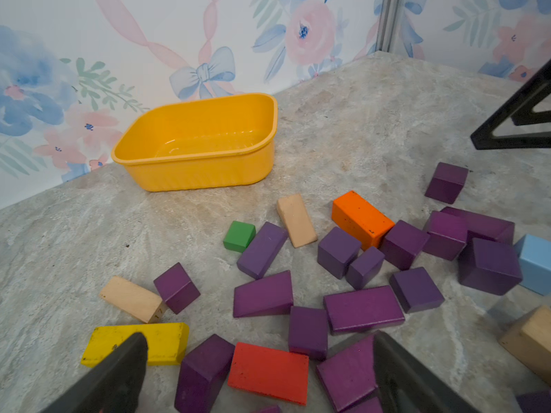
The yellow storage bin at (197,144) is positioned to the gripper's left.
The left-right offset of the yellow bar at (166,337) with respect to the end effector is 83 millimetres to the left.
The gripper's remaining advance to be level with the yellow storage bin at (197,144) is 376 millimetres.
